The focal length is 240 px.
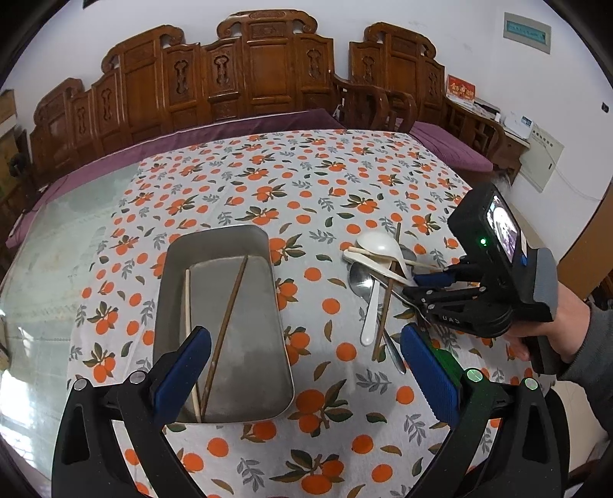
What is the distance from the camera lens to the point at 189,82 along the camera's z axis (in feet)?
2.779

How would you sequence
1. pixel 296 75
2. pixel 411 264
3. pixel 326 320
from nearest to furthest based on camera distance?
pixel 326 320 → pixel 411 264 → pixel 296 75

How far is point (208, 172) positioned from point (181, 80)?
0.946 metres

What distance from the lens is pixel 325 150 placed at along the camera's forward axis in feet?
1.724

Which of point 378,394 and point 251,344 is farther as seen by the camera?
point 251,344

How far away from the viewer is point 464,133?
3.443ft

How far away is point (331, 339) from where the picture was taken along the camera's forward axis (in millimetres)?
243

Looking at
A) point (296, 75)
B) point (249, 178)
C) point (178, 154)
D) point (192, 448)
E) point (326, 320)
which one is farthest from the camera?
point (296, 75)

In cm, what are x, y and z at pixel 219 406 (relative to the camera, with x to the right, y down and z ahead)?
(-8.5, 14.4, 18.9)

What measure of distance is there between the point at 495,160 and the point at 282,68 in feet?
4.242

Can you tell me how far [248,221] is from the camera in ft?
1.162

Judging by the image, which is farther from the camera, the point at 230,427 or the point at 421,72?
the point at 421,72

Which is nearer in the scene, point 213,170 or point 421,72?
point 213,170

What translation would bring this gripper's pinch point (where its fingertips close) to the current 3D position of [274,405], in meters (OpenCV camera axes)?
(-0.030, 0.106, 0.066)

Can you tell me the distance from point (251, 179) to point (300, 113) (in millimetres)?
861

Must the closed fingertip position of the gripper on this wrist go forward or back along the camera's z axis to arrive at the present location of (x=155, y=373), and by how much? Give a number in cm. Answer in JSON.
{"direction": "back", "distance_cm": 6.2}

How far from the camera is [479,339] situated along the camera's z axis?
0.236m

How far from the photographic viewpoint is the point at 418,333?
9.8cm

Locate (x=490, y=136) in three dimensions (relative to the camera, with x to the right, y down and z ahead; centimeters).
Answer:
(105.5, -70.9, 89.6)

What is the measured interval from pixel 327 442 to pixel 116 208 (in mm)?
560

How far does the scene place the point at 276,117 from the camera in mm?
1012

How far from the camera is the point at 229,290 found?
0.272 metres

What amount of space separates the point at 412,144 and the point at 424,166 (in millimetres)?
158

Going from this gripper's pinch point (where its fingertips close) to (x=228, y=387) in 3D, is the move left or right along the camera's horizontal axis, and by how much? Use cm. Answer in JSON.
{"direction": "left", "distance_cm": 7.7}

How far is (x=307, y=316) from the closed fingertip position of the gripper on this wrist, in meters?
0.131

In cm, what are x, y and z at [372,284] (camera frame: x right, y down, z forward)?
(8.3, 2.9, 28.4)

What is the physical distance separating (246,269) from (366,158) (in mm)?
402
